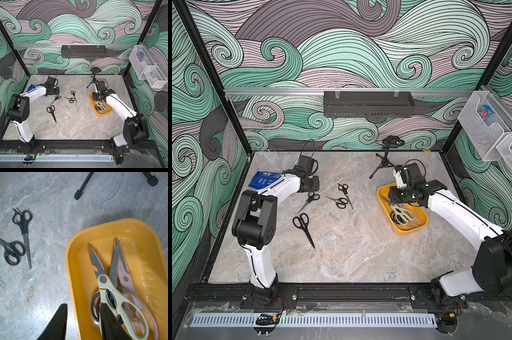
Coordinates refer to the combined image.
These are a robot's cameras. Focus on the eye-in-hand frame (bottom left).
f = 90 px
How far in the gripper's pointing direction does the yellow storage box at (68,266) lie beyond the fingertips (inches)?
3.3 inches
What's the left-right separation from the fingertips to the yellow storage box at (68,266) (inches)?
left by 1.0 inches
